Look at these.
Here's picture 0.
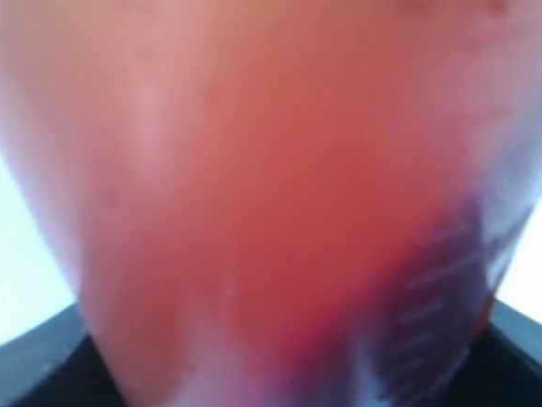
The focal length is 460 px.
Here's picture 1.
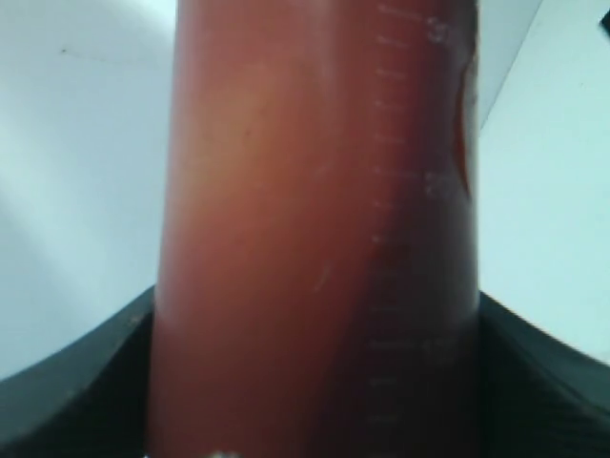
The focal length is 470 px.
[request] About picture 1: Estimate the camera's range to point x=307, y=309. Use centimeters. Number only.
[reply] 7.3
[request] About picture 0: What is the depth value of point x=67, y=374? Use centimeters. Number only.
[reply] 7.5
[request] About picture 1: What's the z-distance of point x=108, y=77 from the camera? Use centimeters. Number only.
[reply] 40.4
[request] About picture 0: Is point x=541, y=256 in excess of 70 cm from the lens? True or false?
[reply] false
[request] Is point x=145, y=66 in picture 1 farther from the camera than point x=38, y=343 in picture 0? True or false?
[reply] true
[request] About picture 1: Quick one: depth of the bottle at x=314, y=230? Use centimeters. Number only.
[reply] 7.3
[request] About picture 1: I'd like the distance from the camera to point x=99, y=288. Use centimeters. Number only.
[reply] 41.1
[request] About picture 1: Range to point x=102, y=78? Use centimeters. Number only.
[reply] 40.2
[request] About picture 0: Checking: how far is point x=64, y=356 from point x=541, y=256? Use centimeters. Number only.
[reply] 42.8
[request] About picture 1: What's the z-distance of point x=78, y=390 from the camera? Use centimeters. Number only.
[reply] 7.0
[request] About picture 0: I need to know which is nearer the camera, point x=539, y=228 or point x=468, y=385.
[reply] point x=468, y=385
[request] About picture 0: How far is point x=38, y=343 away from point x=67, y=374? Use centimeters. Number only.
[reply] 0.8
